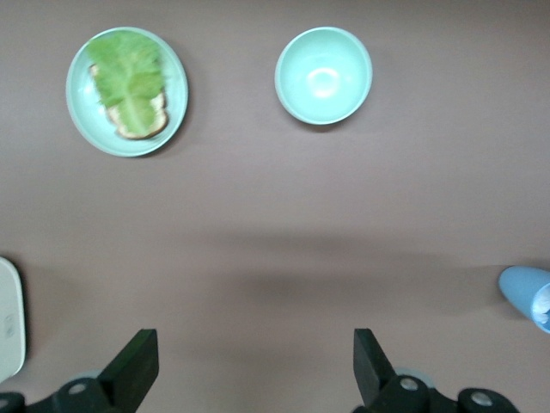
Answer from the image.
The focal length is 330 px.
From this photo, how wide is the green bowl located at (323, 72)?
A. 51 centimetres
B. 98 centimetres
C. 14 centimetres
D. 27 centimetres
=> C.
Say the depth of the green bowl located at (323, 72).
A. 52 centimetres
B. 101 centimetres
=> A.
